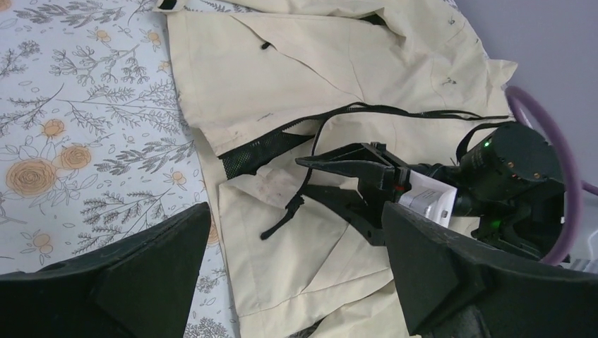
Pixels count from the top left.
pixel of the jacket	(282, 77)
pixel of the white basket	Not found.
